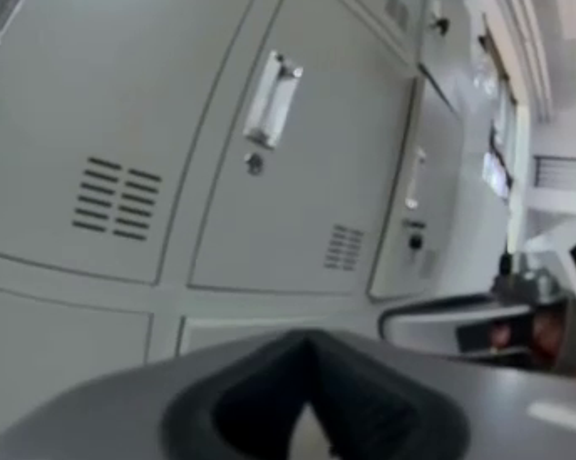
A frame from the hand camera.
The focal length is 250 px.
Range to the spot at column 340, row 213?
34.9 cm
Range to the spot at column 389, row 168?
39.3 cm
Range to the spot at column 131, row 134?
19.4 cm
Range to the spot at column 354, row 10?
29.3 cm
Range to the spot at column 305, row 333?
10.6 cm
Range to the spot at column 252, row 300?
29.5 cm
